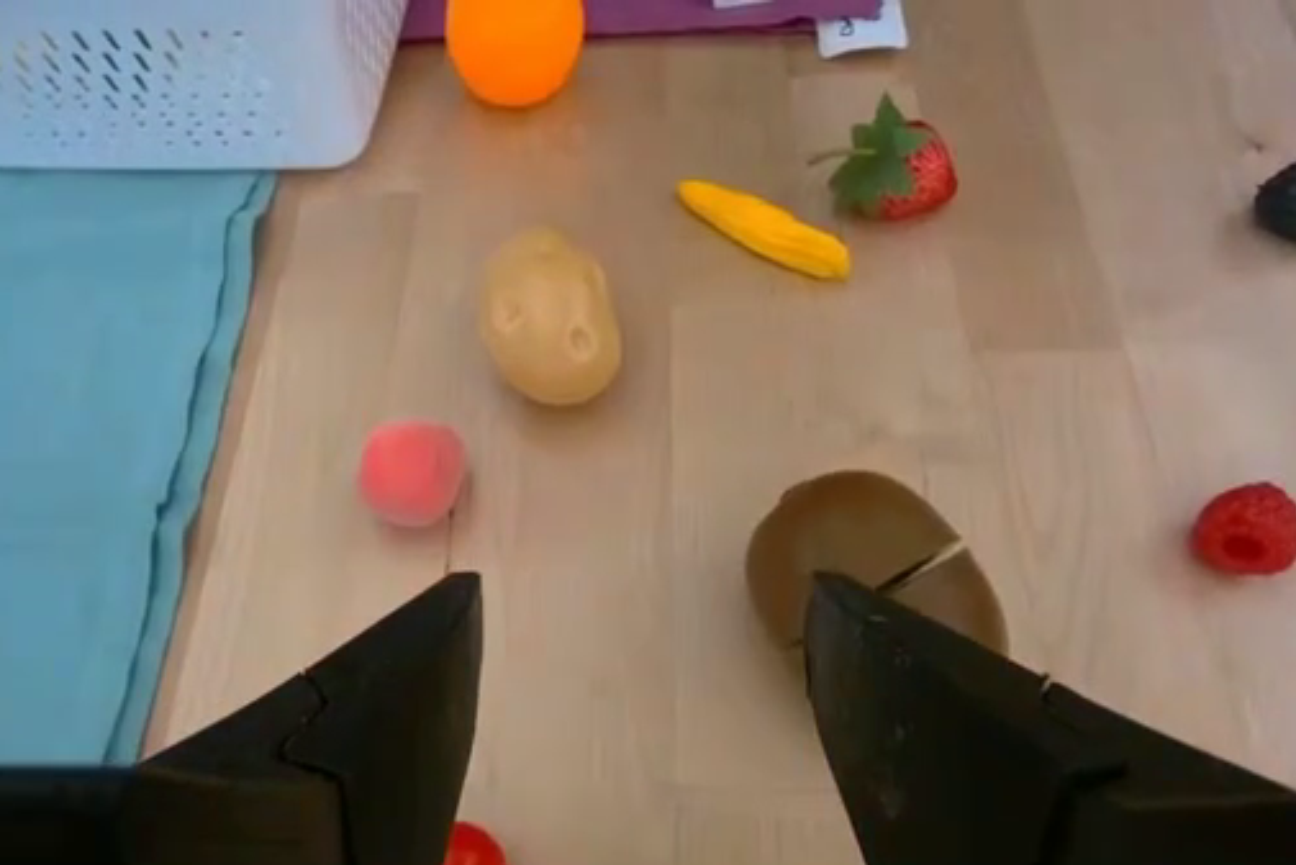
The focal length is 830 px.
What's the minimum gripper opening that fits around the potato seen at (x=550, y=329) in mm? 40 mm
Tell me which of the brown kiwi seen at (x=850, y=524) and the strawberry seen at (x=896, y=175) sits nearer to the lens. the brown kiwi
